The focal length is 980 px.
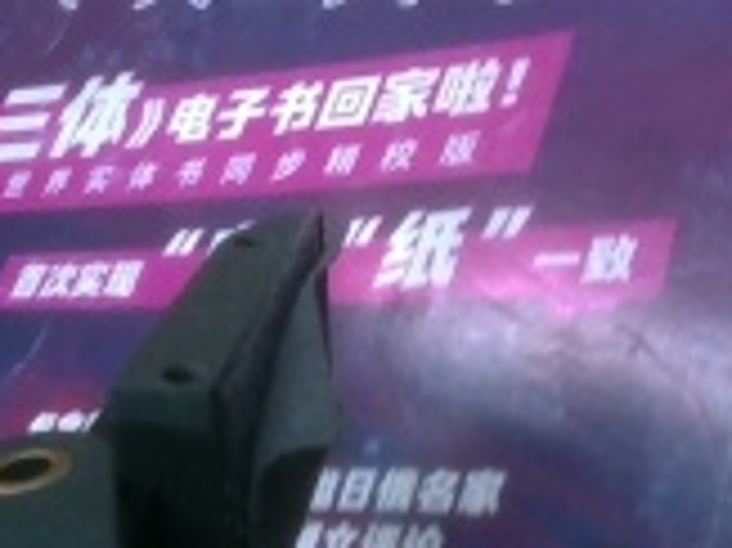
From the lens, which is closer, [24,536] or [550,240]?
[24,536]

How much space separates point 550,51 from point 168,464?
0.088 m

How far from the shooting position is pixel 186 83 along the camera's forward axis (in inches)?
6.79

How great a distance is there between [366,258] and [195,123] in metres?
0.054

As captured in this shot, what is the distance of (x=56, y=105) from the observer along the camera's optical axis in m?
0.188

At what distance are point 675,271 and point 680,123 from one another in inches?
0.77

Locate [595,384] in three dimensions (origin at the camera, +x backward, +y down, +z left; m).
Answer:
(-0.094, 0.011, -0.022)

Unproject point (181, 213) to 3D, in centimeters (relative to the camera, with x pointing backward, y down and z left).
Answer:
(-15.5, -1.0, 2.8)

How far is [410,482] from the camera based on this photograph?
0.325ft

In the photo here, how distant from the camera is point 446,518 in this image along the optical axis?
3.76 inches

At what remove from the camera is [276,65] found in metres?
0.163

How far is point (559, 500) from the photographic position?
0.297ft

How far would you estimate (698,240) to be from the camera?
0.094 metres

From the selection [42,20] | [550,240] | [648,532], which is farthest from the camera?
[42,20]

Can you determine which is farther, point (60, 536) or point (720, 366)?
point (720, 366)

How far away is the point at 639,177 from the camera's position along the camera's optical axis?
0.337 ft

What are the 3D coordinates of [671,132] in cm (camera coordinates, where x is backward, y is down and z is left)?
(-10.4, -1.6, -3.4)

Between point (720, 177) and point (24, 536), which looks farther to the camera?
point (720, 177)

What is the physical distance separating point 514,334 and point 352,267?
3.1 cm

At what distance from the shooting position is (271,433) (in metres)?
0.081

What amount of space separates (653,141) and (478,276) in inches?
0.97

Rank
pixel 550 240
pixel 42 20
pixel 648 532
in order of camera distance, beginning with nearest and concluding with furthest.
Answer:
pixel 648 532 → pixel 550 240 → pixel 42 20
